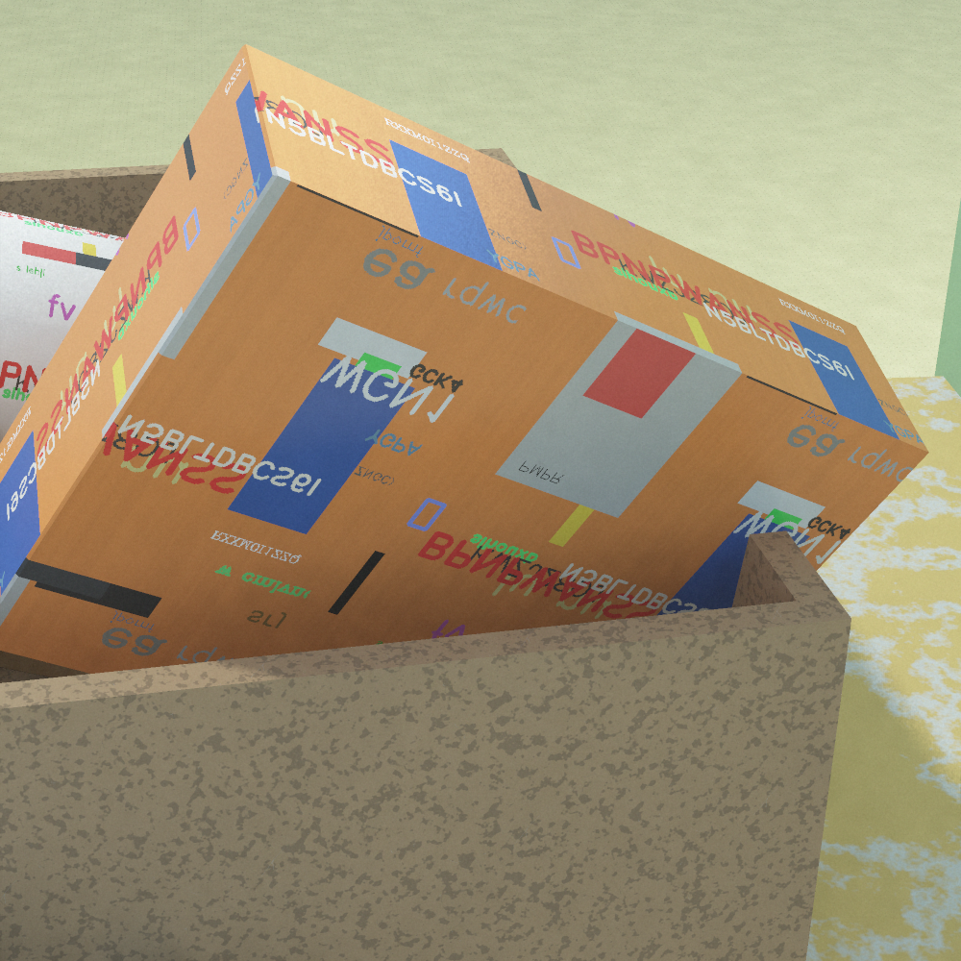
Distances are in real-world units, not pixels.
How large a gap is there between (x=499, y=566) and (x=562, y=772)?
6.1 centimetres

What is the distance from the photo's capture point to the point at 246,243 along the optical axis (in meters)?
0.436

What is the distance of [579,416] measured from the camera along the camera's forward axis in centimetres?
49.5

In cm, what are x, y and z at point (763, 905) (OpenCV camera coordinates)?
(8.1, 12.1, 54.2)

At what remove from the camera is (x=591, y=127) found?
3.509m

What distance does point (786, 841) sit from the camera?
0.532 metres

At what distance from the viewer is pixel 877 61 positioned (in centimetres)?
395.7

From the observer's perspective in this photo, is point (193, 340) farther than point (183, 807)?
No

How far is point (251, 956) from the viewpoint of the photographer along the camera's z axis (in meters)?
0.509

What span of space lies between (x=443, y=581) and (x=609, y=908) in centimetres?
10.2

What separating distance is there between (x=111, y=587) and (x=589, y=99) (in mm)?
3271

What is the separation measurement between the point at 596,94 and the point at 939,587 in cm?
295.7

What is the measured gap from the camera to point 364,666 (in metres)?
0.476

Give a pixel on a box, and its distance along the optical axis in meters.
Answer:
[410, 406], 0.480 meters

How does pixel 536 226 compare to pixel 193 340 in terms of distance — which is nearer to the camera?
pixel 193 340

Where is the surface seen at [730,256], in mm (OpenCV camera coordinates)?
(388, -347, 2941)

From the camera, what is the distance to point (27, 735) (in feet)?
1.512

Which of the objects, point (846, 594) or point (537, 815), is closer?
point (537, 815)
